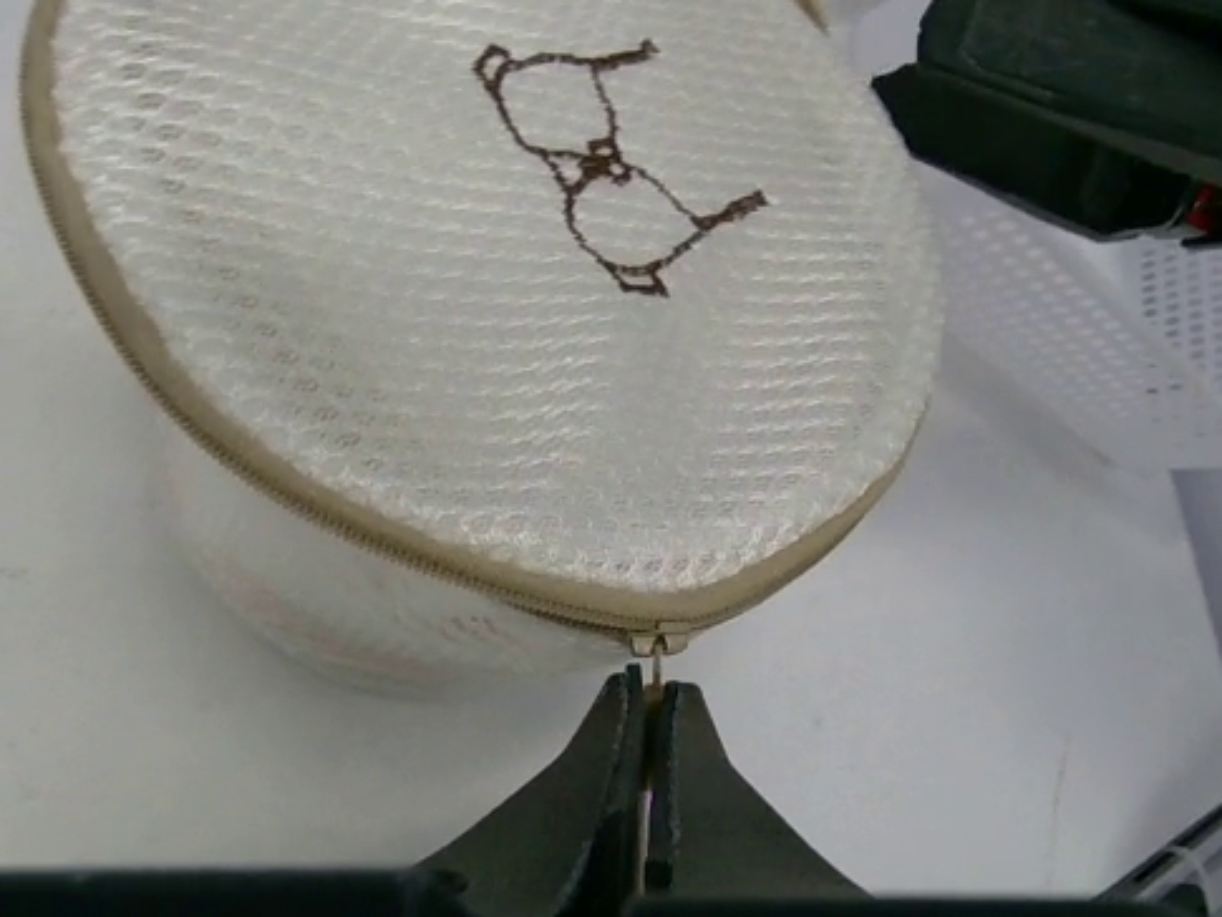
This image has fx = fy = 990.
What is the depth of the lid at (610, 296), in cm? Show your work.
Actual size ≈ 14.2 cm
Opposite edges: (89, 296), (936, 296)
Apparent size = 936 - 89 = 847 px
Depth = focal length * actual size / apparent size = 990 * 14.2 / 847 = 16.6 cm
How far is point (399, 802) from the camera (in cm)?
29.6
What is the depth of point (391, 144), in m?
0.16
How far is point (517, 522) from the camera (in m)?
0.14
